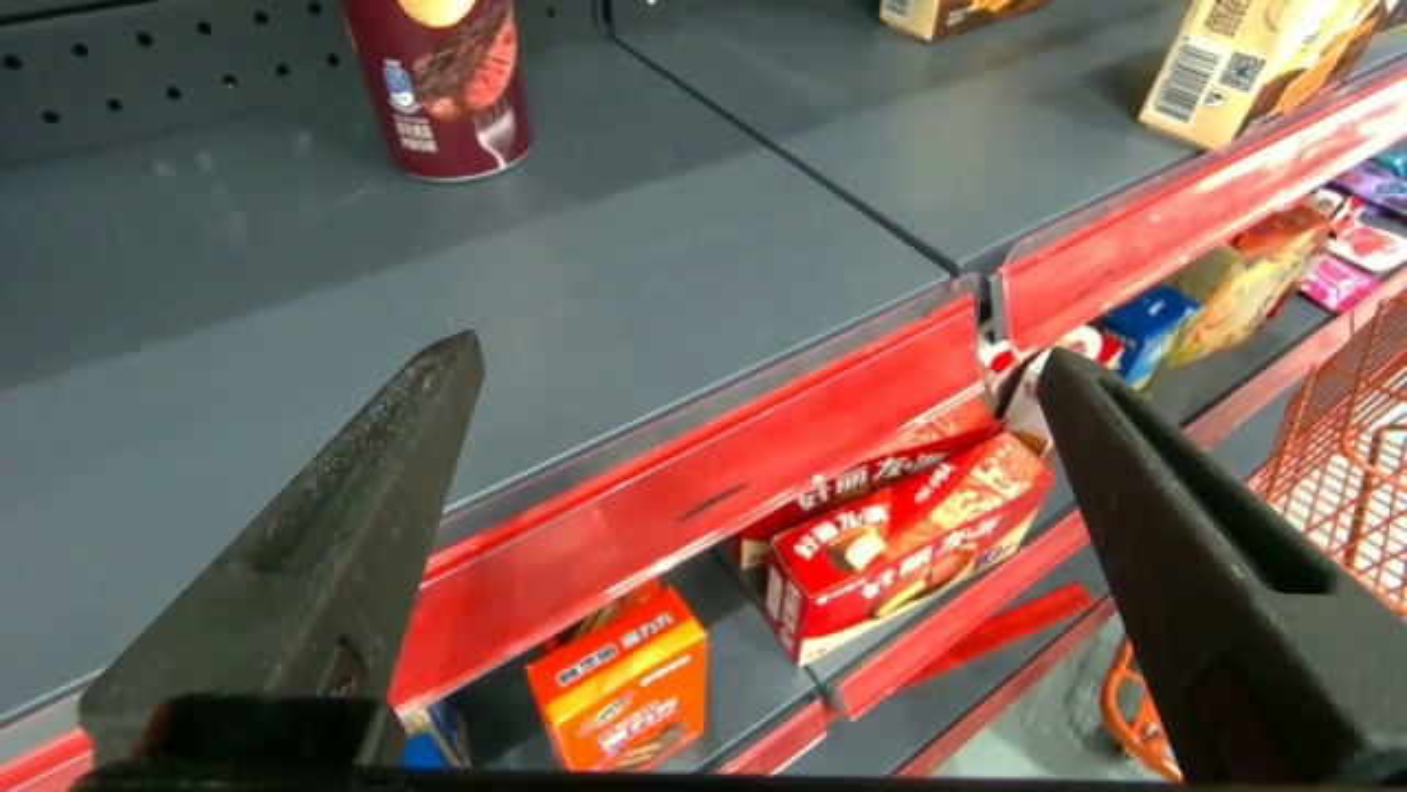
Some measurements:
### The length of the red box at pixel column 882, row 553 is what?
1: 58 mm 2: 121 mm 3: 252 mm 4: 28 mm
3

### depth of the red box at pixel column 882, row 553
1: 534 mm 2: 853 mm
1

